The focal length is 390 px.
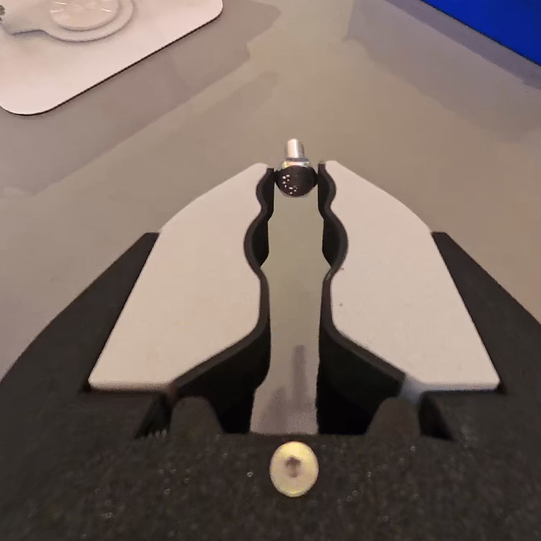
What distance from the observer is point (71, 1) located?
34.9 cm

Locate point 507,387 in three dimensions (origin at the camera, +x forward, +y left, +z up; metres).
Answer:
(0.064, -0.038, -0.018)

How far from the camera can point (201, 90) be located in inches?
12.80

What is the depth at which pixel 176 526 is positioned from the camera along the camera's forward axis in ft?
0.169

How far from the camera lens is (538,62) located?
0.330 metres

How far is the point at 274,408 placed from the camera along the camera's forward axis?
0.790ft

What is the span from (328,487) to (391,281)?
0.041m

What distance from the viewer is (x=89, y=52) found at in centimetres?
33.6

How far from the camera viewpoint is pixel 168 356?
0.072m

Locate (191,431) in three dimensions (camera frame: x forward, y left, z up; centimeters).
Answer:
(6.2, 1.1, -2.2)

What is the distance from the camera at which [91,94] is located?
1.062 ft

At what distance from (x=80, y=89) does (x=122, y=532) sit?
357 mm

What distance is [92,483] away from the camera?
55mm

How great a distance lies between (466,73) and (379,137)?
0.123 meters

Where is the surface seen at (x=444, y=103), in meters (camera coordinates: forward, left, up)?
(0.317, -0.156, 0.150)
